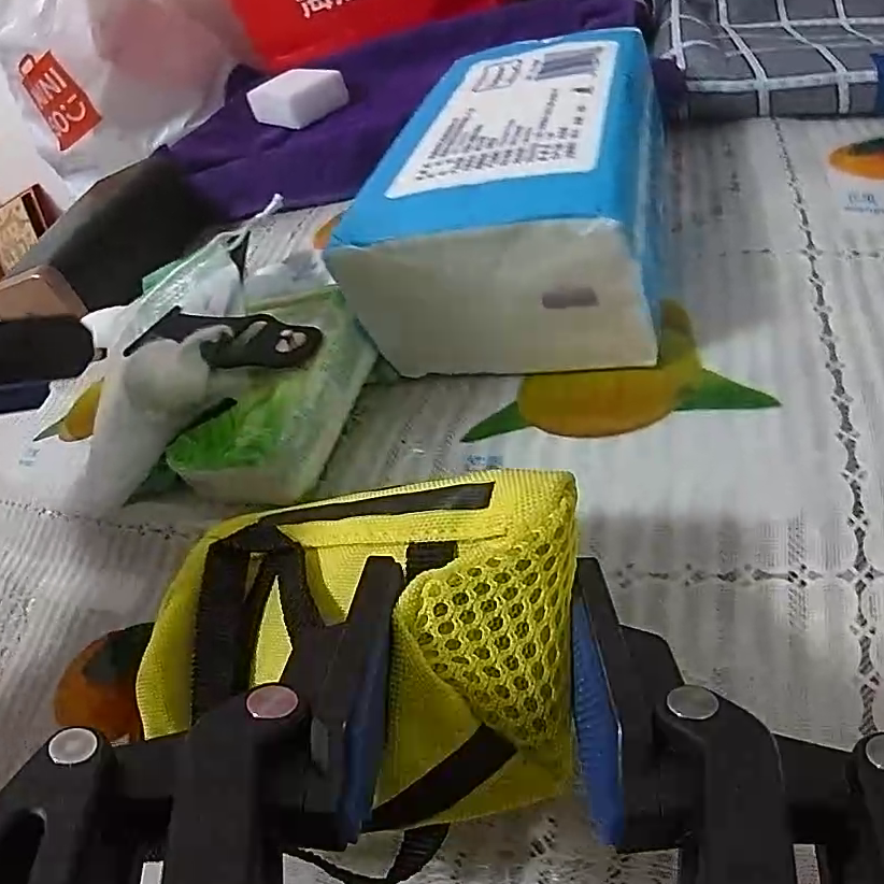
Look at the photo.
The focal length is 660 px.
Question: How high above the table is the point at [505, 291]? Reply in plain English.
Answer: It's 3.2 cm up.

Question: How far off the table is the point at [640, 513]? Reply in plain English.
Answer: Its height is 0.0 cm.

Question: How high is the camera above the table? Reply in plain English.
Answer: The camera is at 13.7 cm.

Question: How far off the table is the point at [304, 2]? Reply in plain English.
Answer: Its height is 9.5 cm.

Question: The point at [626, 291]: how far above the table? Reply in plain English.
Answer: Its height is 2.9 cm.

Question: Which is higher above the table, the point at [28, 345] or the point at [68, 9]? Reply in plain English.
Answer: The point at [68, 9] is higher.

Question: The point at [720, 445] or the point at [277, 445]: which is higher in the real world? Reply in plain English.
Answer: It's the point at [277, 445].

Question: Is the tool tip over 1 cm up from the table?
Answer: Yes.

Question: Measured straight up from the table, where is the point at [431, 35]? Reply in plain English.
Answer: Its height is 3.2 cm.

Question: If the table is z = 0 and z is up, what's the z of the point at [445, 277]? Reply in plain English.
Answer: It's 3.9 cm up.

